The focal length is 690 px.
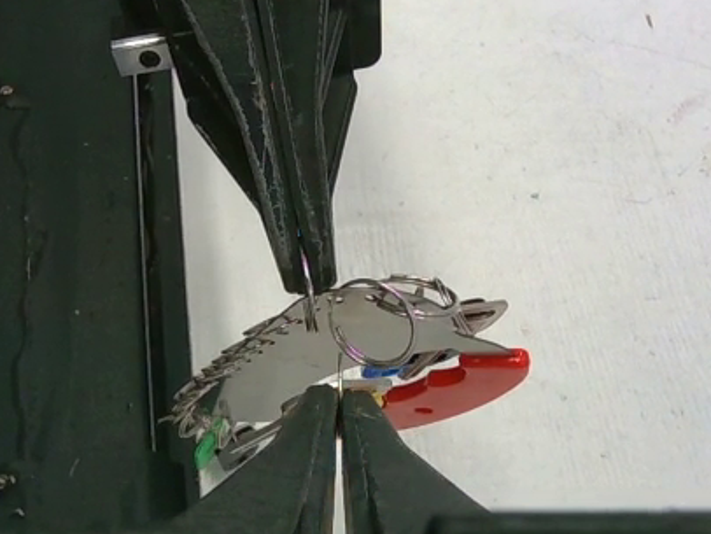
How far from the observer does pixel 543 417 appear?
1.260 ft

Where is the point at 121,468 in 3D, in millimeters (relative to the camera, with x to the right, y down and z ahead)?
(-122, 105, 351)

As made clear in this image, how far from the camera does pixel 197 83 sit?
19.5 centimetres

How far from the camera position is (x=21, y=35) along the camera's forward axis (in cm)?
45.4

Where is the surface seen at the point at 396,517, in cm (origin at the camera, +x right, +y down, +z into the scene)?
(0.5, 2.9, 7.7)

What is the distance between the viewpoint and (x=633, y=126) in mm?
476

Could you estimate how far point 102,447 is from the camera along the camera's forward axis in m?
0.354

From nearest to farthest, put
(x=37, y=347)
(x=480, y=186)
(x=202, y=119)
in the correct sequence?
(x=202, y=119)
(x=37, y=347)
(x=480, y=186)

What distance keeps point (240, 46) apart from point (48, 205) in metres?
0.301

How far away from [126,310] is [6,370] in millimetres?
70

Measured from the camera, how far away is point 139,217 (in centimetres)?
41.3

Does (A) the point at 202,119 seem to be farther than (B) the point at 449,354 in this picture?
Yes

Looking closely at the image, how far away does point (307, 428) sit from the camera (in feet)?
0.379

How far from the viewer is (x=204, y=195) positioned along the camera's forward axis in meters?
0.423

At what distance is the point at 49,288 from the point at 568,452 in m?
0.305

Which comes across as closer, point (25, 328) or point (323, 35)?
point (323, 35)

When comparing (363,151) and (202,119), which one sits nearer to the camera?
(202,119)

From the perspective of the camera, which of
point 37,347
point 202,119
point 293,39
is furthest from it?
point 37,347

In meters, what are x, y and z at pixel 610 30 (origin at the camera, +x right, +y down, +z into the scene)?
(0.184, -0.170, 0.511)

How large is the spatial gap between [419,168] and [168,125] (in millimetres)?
161

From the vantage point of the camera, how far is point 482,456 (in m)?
0.371

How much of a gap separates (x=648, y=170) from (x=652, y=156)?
0.039 ft

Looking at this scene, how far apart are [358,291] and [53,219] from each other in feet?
0.983
